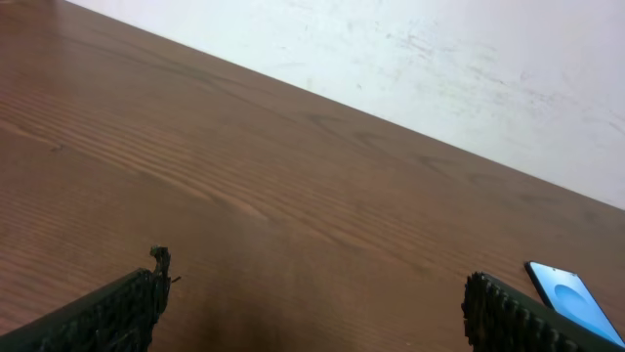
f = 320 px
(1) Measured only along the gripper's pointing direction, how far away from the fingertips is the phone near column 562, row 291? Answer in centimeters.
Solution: 19.7
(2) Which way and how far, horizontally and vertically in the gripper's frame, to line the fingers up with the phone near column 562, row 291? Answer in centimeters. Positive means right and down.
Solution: +28.7, +20.7
